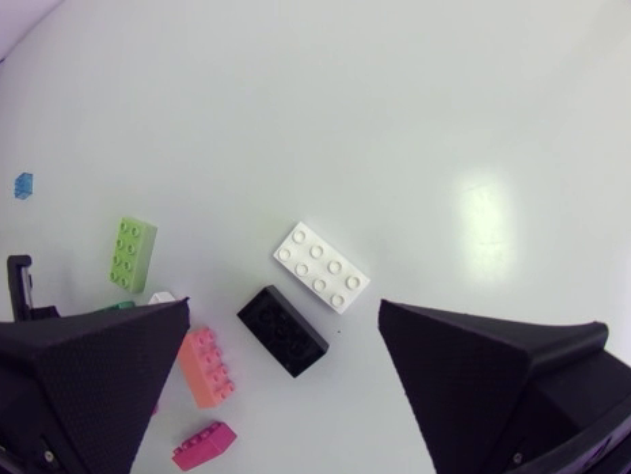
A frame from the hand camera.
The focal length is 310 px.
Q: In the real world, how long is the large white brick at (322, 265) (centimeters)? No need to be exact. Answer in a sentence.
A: The span of the large white brick at (322, 265) along its longest direction is 6 cm.
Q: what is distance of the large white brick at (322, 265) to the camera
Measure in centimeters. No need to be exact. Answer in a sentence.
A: The large white brick at (322, 265) lies at roughly 21 cm from the camera.
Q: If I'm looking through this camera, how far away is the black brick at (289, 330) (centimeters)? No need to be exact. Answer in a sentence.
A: Looking through the camera, the black brick at (289, 330) is about 21 cm away.
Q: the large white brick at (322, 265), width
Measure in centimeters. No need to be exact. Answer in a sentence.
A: The large white brick at (322, 265) is approximately 3 cm in width.
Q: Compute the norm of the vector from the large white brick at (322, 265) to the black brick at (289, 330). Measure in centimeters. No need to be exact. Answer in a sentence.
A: The 3D distance between the large white brick at (322, 265) and the black brick at (289, 330) comes to 5 cm.
